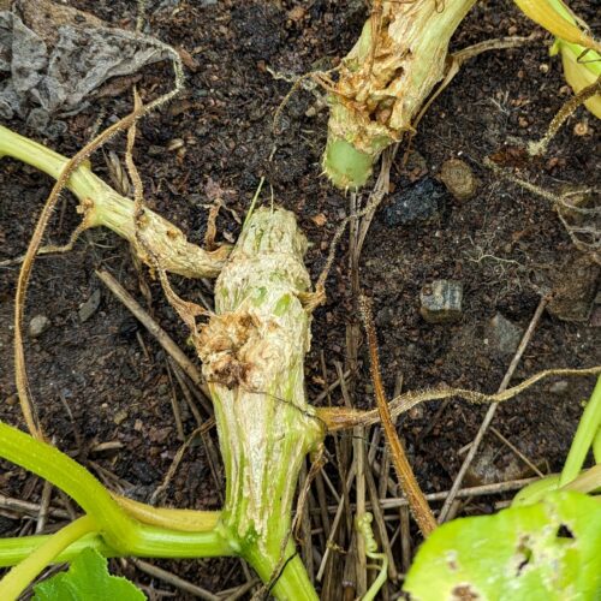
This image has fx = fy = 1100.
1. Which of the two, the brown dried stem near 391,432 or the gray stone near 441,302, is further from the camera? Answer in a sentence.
The gray stone, it's more distant.
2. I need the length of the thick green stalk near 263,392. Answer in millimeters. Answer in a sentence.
I'd guess 113 millimeters.
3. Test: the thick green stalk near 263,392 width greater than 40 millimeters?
no
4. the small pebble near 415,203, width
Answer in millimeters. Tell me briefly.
Around 13 millimeters, I'd say.
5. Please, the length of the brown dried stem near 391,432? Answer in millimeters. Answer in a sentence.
It comes to about 70 millimeters.
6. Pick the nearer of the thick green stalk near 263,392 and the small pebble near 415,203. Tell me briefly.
Looks like the thick green stalk.
